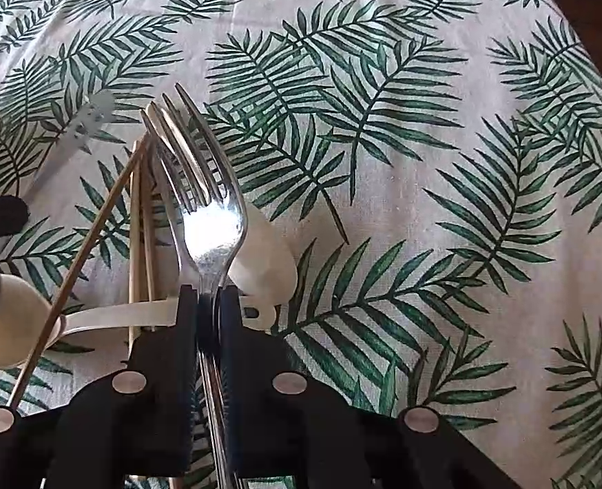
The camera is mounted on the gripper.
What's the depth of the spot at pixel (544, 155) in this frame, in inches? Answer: The spot at pixel (544, 155) appears at a camera distance of 8.9 inches.
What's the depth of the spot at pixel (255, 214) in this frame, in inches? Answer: The spot at pixel (255, 214) appears at a camera distance of 7.9 inches.
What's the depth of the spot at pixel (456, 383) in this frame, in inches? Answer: The spot at pixel (456, 383) appears at a camera distance of 7.0 inches.
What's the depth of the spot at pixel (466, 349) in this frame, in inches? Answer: The spot at pixel (466, 349) appears at a camera distance of 7.2 inches.
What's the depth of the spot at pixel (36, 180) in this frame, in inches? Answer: The spot at pixel (36, 180) appears at a camera distance of 9.5 inches.
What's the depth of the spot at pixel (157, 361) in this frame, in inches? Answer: The spot at pixel (157, 361) appears at a camera distance of 3.4 inches.
